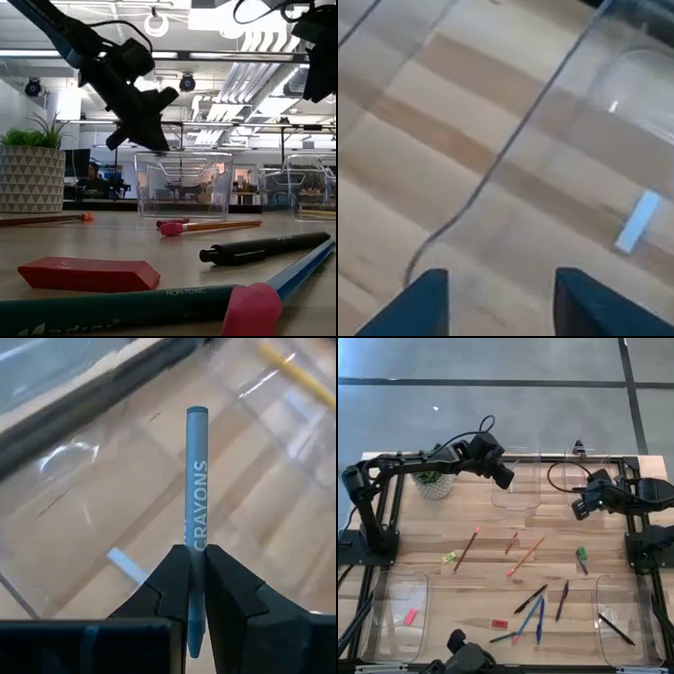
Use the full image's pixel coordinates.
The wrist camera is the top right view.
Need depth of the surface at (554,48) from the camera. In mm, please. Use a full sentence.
The surface at (554,48) is at a depth of 377 millimetres.
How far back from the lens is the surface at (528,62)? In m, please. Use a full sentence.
The estimated depth of the surface at (528,62) from the camera is 0.371 metres.
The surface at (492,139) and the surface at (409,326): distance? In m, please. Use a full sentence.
A straight line from the surface at (492,139) to the surface at (409,326) would be 0.273 metres long.
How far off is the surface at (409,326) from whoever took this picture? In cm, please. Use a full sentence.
The camera sees the surface at (409,326) at a depth of 7.7 centimetres.
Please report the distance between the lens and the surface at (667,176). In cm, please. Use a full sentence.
Relative to the camera, the surface at (667,176) sits at a depth of 34.8 centimetres.
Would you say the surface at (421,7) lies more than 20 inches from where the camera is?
no
